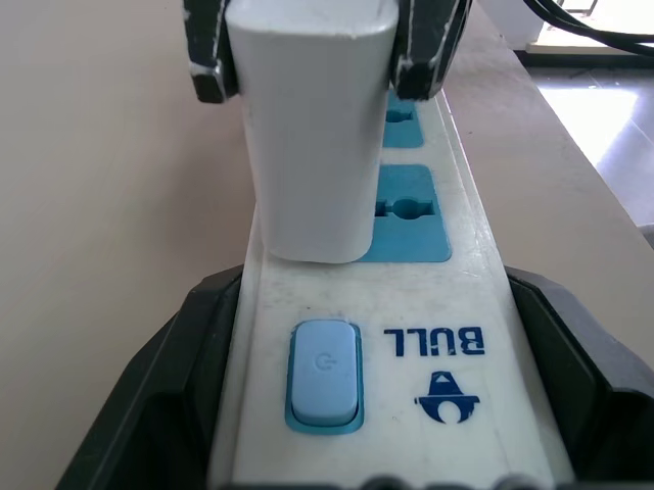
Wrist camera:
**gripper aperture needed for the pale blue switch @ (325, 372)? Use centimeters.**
1.2 cm.

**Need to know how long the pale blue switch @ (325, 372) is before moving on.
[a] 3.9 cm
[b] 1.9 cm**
[b]

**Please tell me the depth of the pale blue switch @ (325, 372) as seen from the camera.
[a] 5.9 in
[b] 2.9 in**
[b]

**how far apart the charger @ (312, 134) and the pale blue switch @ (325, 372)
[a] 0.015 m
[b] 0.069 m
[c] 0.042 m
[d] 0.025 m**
[c]

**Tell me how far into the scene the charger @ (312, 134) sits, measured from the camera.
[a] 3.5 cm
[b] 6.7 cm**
[b]

